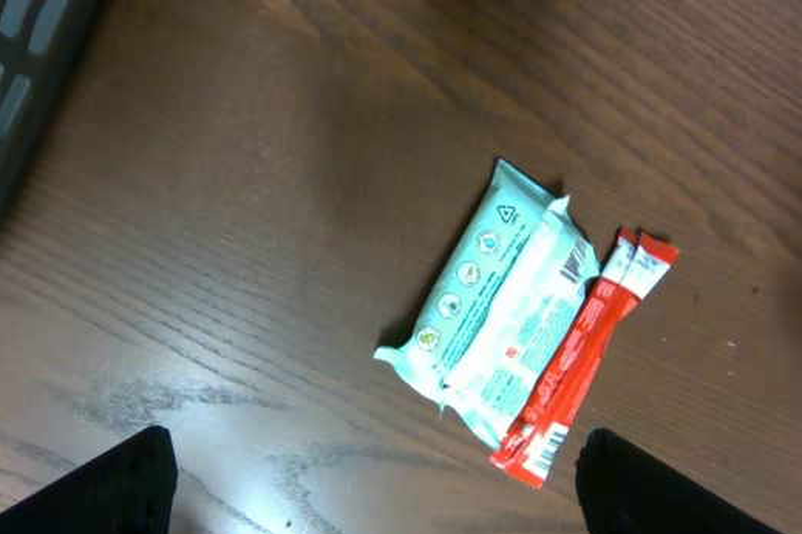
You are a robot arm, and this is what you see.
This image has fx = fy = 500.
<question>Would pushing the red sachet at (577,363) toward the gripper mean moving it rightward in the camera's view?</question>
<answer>no</answer>
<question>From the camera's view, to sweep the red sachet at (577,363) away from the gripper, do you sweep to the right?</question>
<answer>yes</answer>
